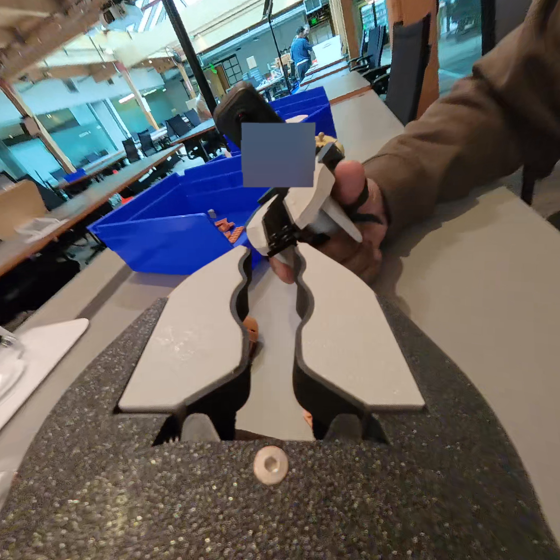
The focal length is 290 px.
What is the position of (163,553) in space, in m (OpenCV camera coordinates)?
(-0.016, 0.038, 0.042)

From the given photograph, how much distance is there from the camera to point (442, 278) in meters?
0.260

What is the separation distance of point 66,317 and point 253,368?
39.2cm

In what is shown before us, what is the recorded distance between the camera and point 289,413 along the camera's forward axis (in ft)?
0.698

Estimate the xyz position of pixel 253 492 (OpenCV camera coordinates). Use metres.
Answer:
(-0.004, 0.034, 0.048)

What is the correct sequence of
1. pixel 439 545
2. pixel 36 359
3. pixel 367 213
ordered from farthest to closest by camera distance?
pixel 36 359 → pixel 367 213 → pixel 439 545

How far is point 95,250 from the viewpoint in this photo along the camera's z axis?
11.186ft

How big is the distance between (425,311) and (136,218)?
19.29 inches

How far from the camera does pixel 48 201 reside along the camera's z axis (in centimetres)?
284.1

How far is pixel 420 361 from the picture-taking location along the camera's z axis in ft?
0.245

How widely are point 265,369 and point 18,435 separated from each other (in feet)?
0.879

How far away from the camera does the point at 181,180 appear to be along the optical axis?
575mm

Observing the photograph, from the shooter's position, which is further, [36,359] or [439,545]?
[36,359]

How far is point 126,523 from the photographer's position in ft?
0.145

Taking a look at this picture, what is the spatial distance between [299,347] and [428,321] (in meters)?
0.191

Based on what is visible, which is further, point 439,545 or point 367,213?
point 367,213

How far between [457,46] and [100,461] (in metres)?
5.752

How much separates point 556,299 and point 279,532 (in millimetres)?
259

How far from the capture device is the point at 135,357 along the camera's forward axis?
0.243 feet

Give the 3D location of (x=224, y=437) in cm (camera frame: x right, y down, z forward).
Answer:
(-4.1, 11.3, 21.2)

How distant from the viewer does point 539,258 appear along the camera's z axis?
0.793 ft

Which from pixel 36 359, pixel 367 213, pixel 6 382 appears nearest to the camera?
pixel 367 213
